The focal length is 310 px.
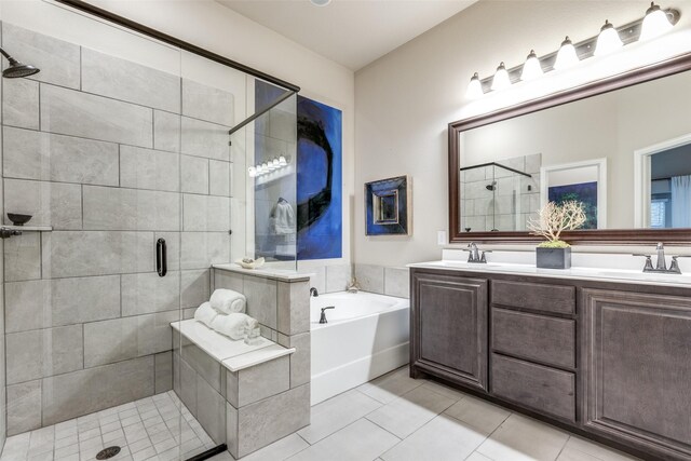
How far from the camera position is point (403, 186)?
119 inches

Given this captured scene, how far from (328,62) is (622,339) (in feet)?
11.0

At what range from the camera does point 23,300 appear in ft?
5.59

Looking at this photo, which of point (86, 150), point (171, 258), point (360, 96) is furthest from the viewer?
point (360, 96)

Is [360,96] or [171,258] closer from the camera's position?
[171,258]

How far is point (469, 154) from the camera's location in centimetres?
261

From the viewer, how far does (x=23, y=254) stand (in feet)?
5.57

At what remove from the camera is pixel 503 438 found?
5.54 ft

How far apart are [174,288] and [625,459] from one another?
2.75m

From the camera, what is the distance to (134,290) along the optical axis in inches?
81.2

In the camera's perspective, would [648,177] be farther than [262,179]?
No

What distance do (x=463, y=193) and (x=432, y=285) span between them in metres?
0.87

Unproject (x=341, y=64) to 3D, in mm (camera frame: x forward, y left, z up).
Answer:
(3453, 42, 1833)

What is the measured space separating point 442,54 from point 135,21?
239 centimetres

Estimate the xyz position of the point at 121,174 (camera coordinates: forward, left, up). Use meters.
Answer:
(1.97, 1.41, 0.35)

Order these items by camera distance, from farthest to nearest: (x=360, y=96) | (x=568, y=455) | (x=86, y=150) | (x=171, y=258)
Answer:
(x=360, y=96), (x=171, y=258), (x=86, y=150), (x=568, y=455)

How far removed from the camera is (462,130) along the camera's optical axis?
2.63 meters

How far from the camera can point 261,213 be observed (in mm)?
2527

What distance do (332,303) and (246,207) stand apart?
1.25m

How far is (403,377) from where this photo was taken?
2436mm

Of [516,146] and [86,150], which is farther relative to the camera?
[516,146]

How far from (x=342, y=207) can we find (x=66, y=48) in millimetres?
2436

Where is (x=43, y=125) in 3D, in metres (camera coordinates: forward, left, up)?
(1.71, 1.65, 0.57)
